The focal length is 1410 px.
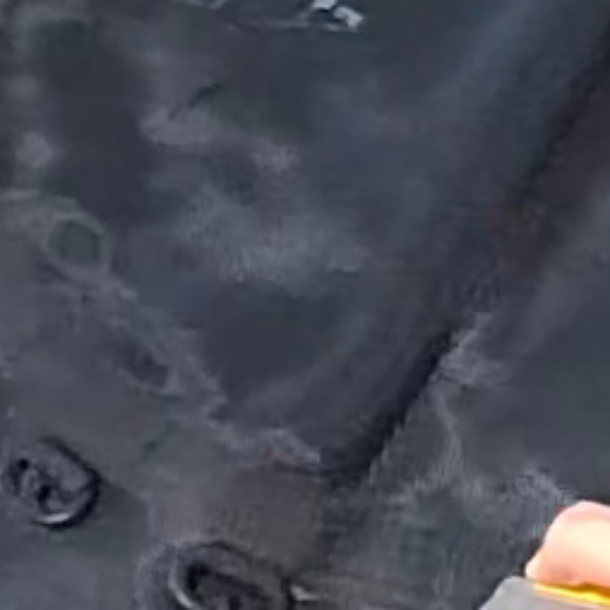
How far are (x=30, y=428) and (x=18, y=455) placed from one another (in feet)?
0.04

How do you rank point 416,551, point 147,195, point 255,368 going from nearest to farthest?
point 416,551 < point 255,368 < point 147,195

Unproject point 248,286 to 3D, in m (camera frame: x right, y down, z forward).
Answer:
(-0.024, -0.008, 0.600)

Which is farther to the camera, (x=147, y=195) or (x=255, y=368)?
(x=147, y=195)

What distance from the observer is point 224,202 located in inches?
25.10

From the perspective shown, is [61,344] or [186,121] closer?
[61,344]

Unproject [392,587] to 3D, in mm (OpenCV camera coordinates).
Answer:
(31, 99, 494)

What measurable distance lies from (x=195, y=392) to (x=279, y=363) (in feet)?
0.12

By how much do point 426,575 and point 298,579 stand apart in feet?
0.15

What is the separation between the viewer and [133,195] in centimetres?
64.0

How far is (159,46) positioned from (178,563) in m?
0.30

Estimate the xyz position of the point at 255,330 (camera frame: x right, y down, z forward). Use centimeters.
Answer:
(-2.0, 1.0, 58.1)

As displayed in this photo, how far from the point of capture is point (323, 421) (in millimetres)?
545

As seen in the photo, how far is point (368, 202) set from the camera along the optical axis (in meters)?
0.64

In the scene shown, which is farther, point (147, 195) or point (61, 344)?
point (147, 195)

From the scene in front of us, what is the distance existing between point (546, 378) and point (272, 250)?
0.439 ft

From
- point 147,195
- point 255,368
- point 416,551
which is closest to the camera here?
point 416,551

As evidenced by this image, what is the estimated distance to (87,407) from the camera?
0.55 m

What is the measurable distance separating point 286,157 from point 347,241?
64 mm

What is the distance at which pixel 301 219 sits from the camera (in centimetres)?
63.0

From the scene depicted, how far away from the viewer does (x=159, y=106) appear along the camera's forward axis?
2.230ft

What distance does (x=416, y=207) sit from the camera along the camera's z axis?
636 mm

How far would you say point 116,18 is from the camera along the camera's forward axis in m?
0.73
